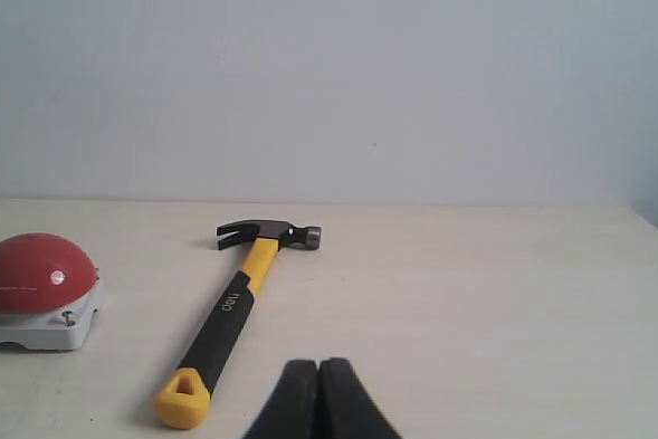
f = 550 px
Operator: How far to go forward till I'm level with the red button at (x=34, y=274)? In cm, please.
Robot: roughly 27.2 centimeters
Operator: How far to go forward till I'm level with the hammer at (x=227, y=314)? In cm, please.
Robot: roughly 28.0 centimeters
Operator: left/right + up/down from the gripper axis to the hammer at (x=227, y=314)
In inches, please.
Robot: left 2.5 inches; down 4.9 inches
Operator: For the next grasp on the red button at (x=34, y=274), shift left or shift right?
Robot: left
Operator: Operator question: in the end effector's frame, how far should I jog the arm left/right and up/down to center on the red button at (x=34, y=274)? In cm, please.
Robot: left 20.0 centimeters; down 8.6 centimeters
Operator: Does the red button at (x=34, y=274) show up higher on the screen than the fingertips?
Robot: yes
